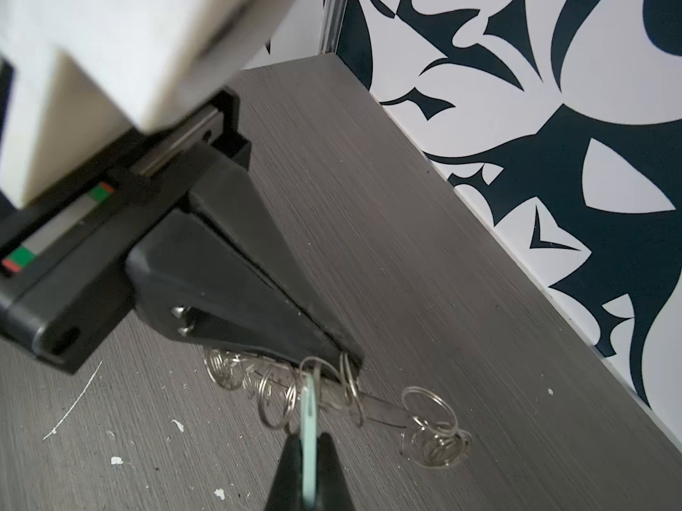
* **pixel x=392, y=346 range from camera:** 16.4 inches
* **3D distance between pixel x=552, y=34 and pixel x=415, y=481:** 21.2 inches
* **deeper object, pixel x=671, y=406 vs pixel x=415, y=481:** pixel x=671, y=406
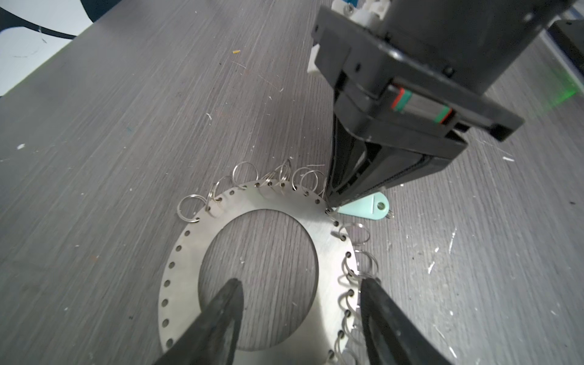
* **pixel x=540, y=332 range from camera:** 4.8 inches
* **3D distance between pixel x=93, y=255 and pixel x=125, y=138:** 4.7 inches
* **deeper object, pixel x=101, y=171 vs pixel x=76, y=103:** pixel x=76, y=103
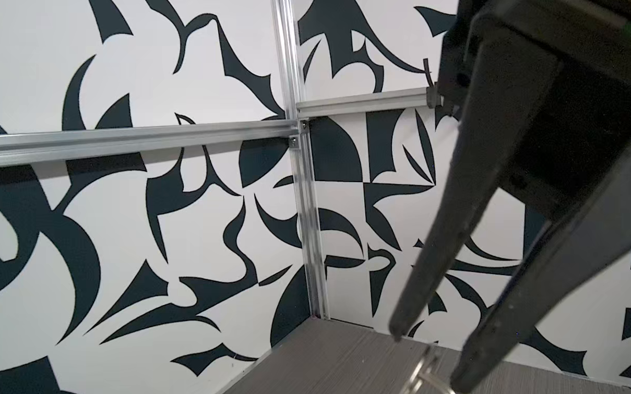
* **pixel x=614, y=380 range from camera:** 20.0 inches
* **3D distance between pixel x=334, y=66 and pixel x=306, y=217:** 12.3 inches
* **deeper object, pixel x=306, y=217 vs pixel x=609, y=351:** pixel x=306, y=217
